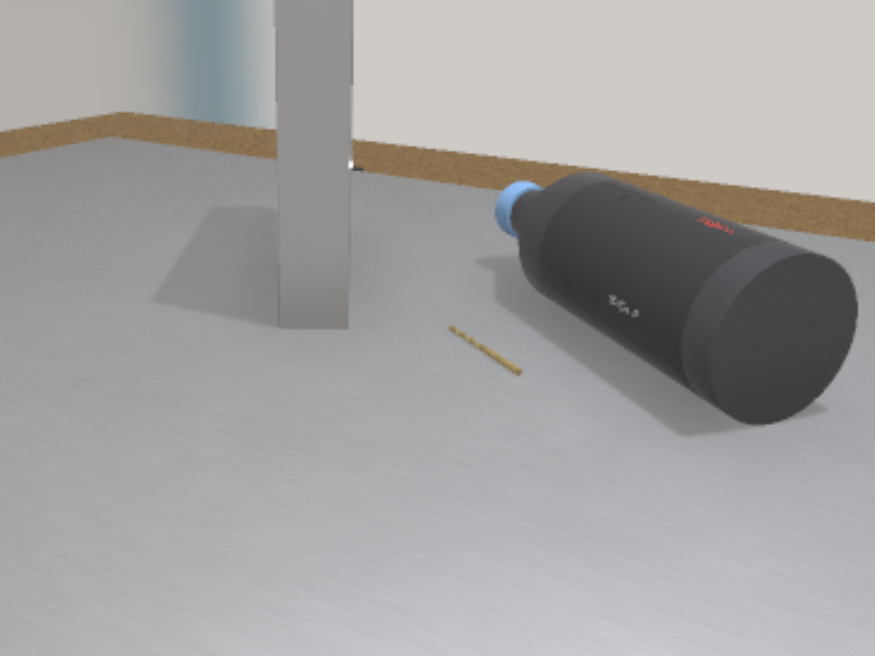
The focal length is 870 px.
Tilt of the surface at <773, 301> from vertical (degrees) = 0
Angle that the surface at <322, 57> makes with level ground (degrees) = 90
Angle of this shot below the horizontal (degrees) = 22
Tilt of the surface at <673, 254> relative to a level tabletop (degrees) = 45
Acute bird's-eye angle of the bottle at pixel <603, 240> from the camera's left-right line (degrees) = 66
